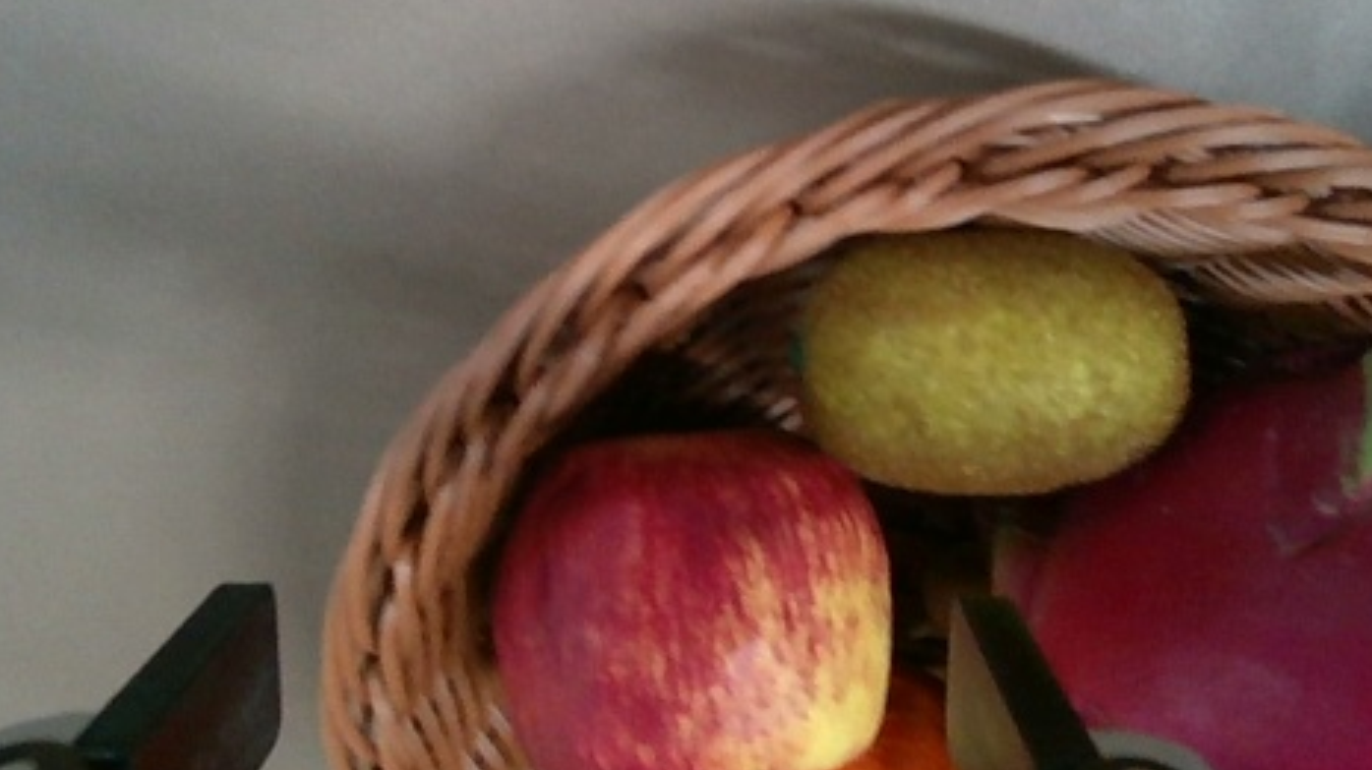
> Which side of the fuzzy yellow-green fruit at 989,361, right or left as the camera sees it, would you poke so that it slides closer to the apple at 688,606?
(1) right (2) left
(1)
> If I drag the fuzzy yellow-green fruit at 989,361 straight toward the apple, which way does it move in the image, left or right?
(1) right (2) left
(2)
